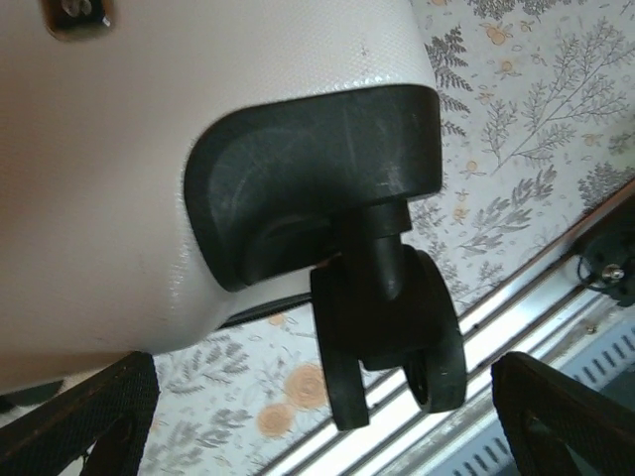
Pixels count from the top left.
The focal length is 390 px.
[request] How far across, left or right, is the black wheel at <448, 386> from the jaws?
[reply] Right 3.3 cm
